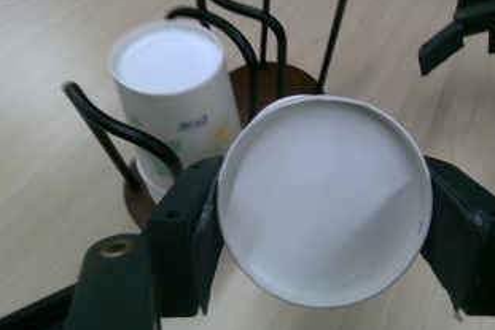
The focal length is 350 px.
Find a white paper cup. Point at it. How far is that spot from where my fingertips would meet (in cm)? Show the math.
Where the fingertips would meet: at (314, 182), depth ~ 11.4 cm
White paper cup: at (325, 193), depth ~ 8.6 cm
Forward = object depth - fingertip depth = 8.6 - 11.4 = -2.8 cm
Right of the fingertips ~ 0.0 cm
Down from the fingertips ~ 0.1 cm
Distance = sqrt(forward**2 + right**2 + down**2) = sqrt((-2.8)**2 + 0.0**2 + 0.1**2) = 2.8 cm
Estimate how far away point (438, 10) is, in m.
0.443
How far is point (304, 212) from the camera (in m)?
0.086
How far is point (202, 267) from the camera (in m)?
0.077
